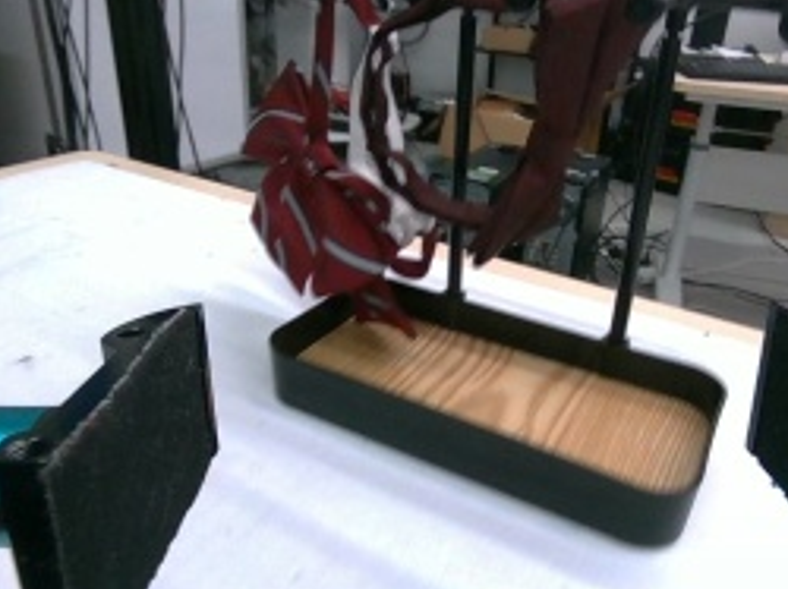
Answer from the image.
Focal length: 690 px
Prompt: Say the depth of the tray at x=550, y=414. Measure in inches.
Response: 12.5 in from the camera.

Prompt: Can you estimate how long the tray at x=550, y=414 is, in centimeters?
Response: Roughly 20.2 cm at its longest.

